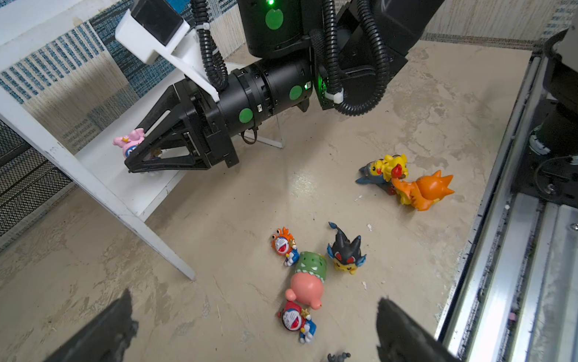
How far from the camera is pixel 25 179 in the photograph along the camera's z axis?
0.47 metres

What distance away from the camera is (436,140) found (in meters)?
0.47

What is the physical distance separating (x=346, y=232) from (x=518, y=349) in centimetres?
20.1

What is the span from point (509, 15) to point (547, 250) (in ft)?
1.66

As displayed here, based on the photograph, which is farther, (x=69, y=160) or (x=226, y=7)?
(x=226, y=7)

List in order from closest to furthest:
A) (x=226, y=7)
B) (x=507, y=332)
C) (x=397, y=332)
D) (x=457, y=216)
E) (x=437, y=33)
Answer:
(x=397, y=332), (x=507, y=332), (x=457, y=216), (x=437, y=33), (x=226, y=7)

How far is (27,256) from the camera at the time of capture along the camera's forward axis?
0.44m

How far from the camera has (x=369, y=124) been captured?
0.52m

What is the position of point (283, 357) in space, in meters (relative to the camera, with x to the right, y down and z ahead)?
(-0.009, 0.201, 0.312)

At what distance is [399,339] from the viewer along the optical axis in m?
0.09

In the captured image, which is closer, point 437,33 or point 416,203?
point 416,203

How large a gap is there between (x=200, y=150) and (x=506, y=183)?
440mm

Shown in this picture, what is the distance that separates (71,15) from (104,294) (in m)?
0.40

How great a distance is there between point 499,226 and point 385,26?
31.5 centimetres

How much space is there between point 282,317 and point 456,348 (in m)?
0.20

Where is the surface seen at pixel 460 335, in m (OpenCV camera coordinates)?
(0.189, 0.161, 0.315)

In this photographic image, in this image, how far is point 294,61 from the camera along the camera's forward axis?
0.823 ft

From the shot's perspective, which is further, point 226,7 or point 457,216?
point 226,7

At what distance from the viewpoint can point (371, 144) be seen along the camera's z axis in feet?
1.60

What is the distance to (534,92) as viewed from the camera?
50.3cm

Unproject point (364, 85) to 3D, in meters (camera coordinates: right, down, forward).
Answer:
(0.069, -0.085, 0.244)

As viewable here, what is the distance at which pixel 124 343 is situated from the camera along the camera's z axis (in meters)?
0.08

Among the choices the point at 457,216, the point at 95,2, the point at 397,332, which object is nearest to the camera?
the point at 397,332
